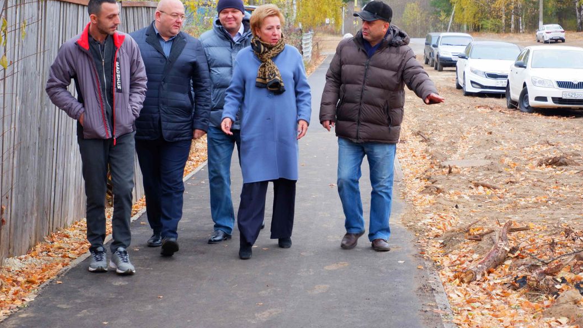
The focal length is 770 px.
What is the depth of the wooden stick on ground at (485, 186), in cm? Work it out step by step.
Edges: (471, 182), (499, 188)
True size ≈ 32.6 cm
Apparent size = √((499 − 471)² + (188 − 182)²) = 29 px
Distance from the camera = focal length × true size ÷ apparent size = 770 × 32.6 ÷ 29 = 865.6 cm
